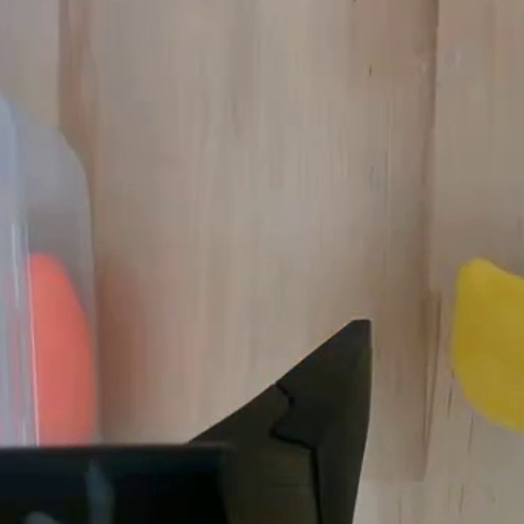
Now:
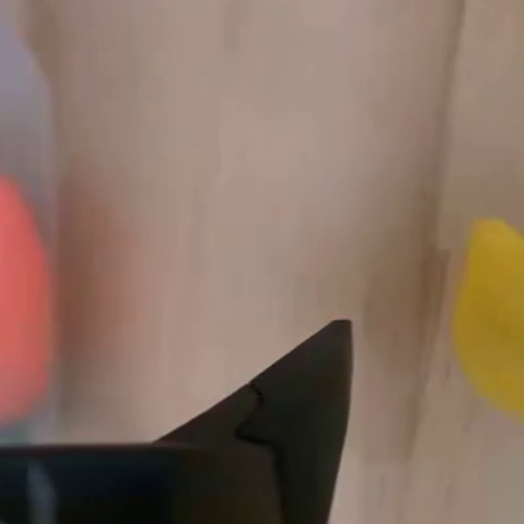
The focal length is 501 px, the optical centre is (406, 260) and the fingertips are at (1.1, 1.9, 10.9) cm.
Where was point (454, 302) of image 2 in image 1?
[450, 337]
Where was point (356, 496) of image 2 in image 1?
[376, 516]
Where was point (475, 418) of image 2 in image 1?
[478, 438]
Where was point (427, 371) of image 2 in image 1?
[432, 400]
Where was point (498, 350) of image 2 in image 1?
[492, 375]
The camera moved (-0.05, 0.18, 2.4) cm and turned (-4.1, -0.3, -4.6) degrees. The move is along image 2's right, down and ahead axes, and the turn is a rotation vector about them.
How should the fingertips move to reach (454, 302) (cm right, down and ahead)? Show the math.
Same point in image 1: (450, 337)
Lens distortion: small
With the camera's turn undone = (450, 337) rotated by (4.1, 0.3, 4.6) degrees = (447, 304)
Disparity in x = 447 − 454 = -7 px, too small to triangulate
Estimated depth ≈ 16.4 cm
Right of the camera = (x − centre x) × depth / focal length = (454 − 406) × 16.4 / 501 = 1.6 cm
Down from the camera = (y − centre y) × depth / focal length = (302 − 260) × 16.4 / 501 = 1.4 cm
Offset = (right, down, depth) − fingertips = (1.6, 1.4, 16.4) − (1.1, 1.9, 10.9) = (0.5, -0.5, 5.5) cm
Between the fingers? no
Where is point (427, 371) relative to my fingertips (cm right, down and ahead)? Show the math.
Same point in image 1: (432, 400)
Lens distortion: small
With the camera's turn undone = (432, 400) rotated by (4.1, 0.3, 4.6) degrees = (424, 364)
Disparity in y = 364 − 371 = -7 px, too small to triangulate
Estimated depth ≈ 16.7 cm
Right of the camera = (x − centre x) × depth / focal length = (427 − 406) × 16.7 / 501 = 0.7 cm
Down from the camera = (y − centre y) × depth / focal length = (371 − 260) × 16.7 / 501 = 3.7 cm
Offset = (right, down, depth) − fingertips = (0.7, 3.7, 16.7) − (1.1, 1.9, 10.9) = (-0.4, 1.8, 5.8) cm
Between the fingers? no
